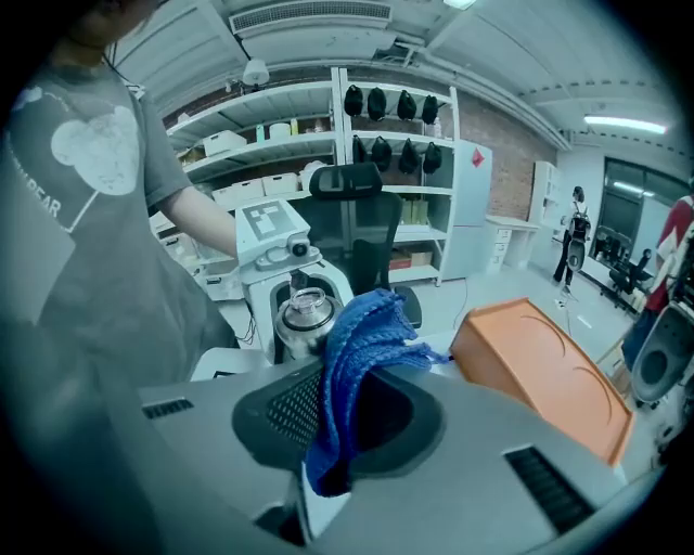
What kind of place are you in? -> I'm in an indoor workshop or lab with storage shelves and a brick wall.
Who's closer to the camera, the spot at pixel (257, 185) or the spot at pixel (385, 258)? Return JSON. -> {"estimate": "spot at pixel (385, 258)"}
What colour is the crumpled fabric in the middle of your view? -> Bright blue
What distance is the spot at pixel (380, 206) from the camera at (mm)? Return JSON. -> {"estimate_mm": 753}
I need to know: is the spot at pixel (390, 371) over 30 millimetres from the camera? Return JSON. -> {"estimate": true}
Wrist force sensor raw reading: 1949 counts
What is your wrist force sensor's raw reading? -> My wrist force sensor reads 1949 counts.
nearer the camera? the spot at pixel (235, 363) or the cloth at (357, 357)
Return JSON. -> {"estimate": "cloth at (357, 357)"}
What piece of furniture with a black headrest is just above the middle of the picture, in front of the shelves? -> Chair
